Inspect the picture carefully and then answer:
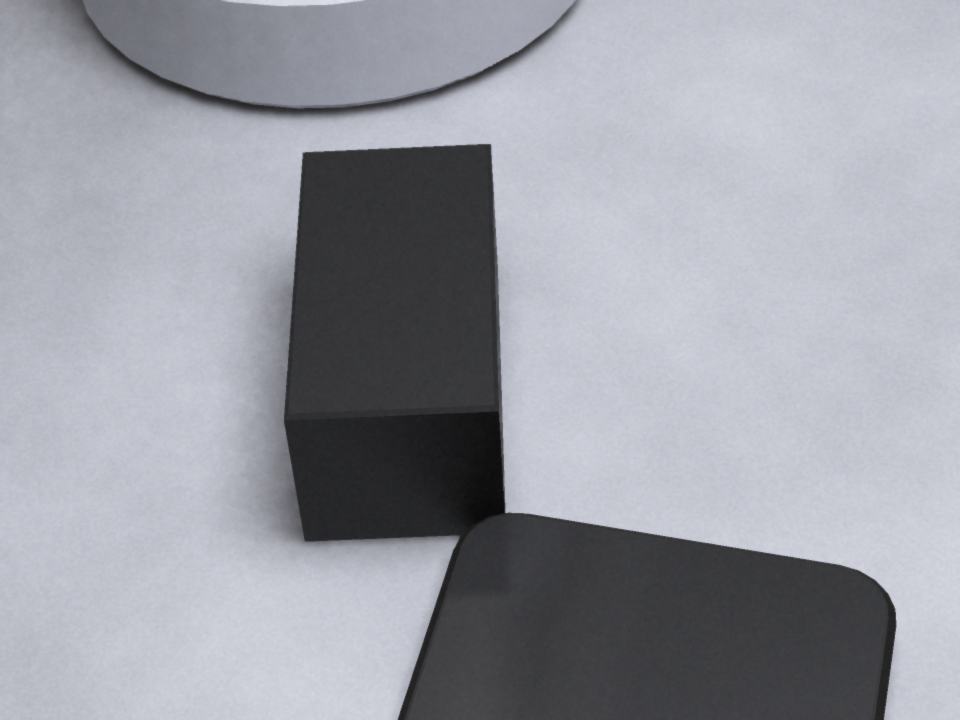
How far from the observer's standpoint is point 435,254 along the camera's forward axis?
1.203 feet

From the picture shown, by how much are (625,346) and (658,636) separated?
76 millimetres

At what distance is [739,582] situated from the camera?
34.4 centimetres

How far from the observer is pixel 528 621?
1.117 ft

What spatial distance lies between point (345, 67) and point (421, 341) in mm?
108

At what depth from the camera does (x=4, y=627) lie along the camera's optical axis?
0.355 meters

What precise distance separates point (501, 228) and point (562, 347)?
37mm

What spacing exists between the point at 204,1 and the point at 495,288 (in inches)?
4.47

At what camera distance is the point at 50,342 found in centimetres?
40.4

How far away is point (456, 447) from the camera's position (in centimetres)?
34.7

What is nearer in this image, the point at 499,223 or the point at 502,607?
the point at 502,607

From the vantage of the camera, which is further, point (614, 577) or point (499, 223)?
point (499, 223)

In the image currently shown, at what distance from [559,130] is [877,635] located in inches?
6.00

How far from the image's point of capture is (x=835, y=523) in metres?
0.363

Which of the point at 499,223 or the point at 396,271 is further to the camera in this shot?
the point at 499,223

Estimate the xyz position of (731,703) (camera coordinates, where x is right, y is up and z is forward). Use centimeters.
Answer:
(4.1, -5.6, 32.7)

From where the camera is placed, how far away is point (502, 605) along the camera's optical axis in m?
0.343

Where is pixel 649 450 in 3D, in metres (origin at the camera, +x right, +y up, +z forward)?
(0.032, -0.017, 0.377)

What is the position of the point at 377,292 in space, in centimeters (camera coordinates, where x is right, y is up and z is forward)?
(-1.8, 1.2, 36.0)

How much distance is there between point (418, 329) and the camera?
353 mm

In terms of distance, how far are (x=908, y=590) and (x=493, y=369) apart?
82 mm
